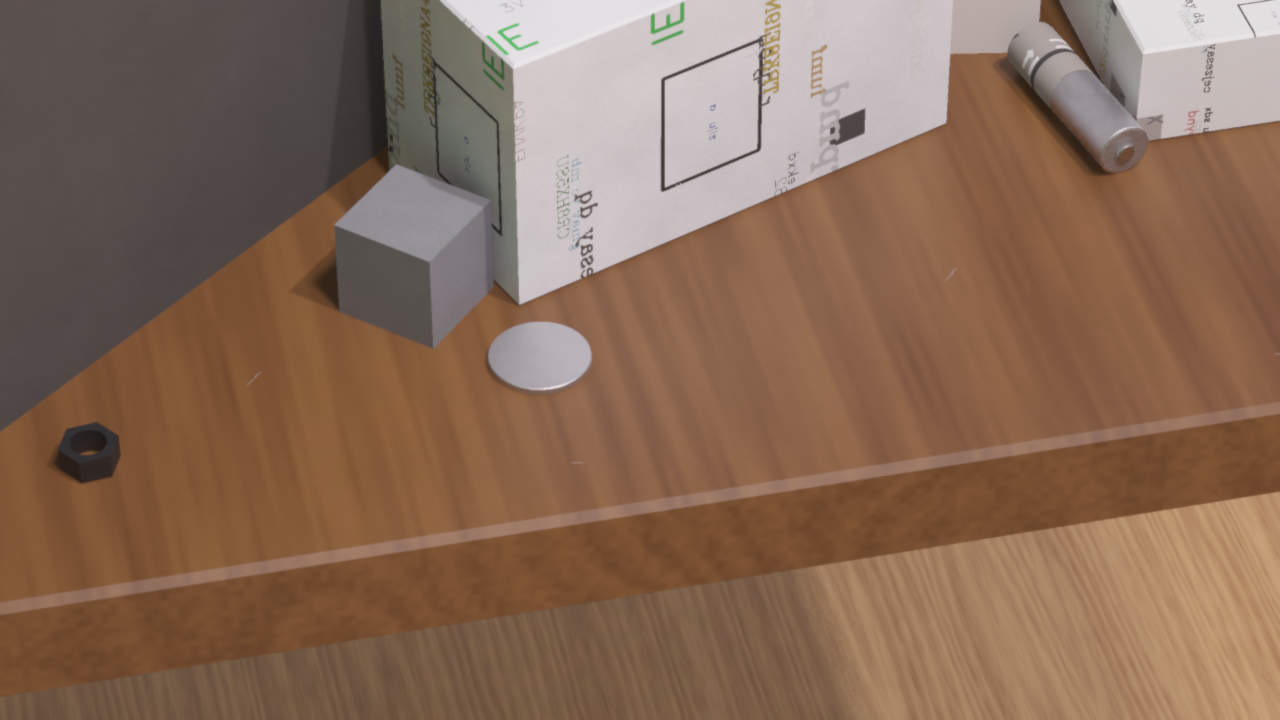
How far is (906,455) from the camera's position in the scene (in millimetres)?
1023

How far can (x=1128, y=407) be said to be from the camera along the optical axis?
40.77 inches

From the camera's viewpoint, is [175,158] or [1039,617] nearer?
[175,158]

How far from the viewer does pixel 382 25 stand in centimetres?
107.1

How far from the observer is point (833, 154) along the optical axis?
1.100 metres

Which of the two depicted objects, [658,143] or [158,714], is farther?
[158,714]

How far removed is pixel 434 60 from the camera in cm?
105.3

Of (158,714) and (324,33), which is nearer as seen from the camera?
(324,33)

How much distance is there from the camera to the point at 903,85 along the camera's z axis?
1101 mm

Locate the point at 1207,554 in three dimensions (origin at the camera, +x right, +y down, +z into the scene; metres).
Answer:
(0.252, 0.086, 1.915)

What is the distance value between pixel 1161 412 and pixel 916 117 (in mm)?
120

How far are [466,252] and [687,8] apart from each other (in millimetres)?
80

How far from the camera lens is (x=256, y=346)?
41.46 inches

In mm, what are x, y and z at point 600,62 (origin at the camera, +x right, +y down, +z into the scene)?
(-9, -71, 1032)

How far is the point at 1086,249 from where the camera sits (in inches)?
42.55

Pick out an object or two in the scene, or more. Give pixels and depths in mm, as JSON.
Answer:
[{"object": "cube", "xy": [414, 256], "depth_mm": 1036}, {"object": "coin", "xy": [539, 358], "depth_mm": 1046}]

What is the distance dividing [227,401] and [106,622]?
0.071 meters

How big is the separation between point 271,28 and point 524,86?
70 mm
